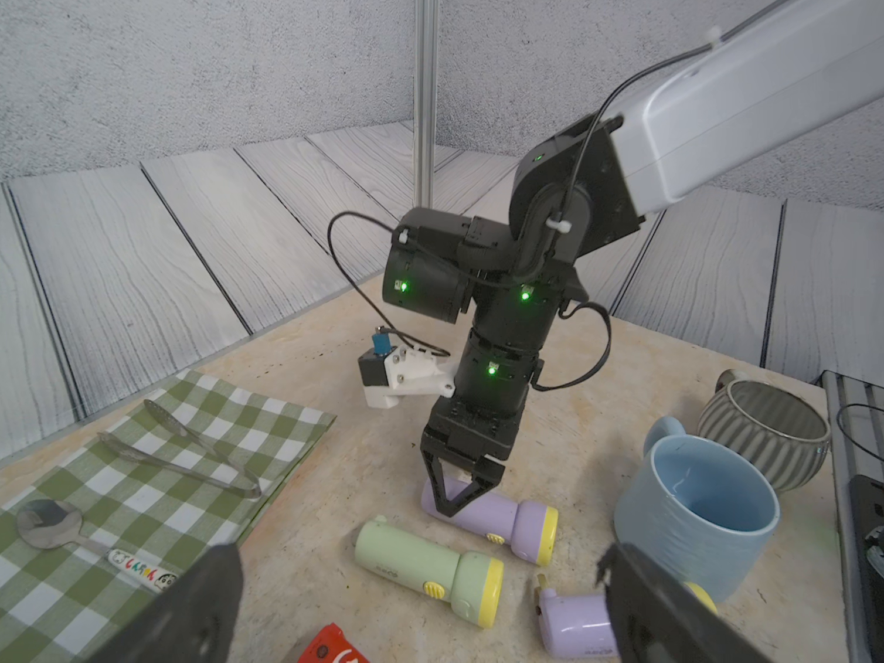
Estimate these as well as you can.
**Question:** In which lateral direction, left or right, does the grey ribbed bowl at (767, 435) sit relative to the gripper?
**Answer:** right

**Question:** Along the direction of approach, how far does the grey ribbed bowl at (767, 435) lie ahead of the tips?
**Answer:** 22.8 centimeters

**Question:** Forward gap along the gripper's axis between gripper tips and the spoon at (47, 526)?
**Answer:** 16.5 centimeters

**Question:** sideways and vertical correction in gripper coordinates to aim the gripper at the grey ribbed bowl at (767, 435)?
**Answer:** right by 33.6 centimeters, down by 15.9 centimeters

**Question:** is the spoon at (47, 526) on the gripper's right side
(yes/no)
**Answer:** no

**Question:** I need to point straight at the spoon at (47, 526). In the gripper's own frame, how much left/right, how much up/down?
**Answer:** left by 30.9 centimeters, down by 19.8 centimeters

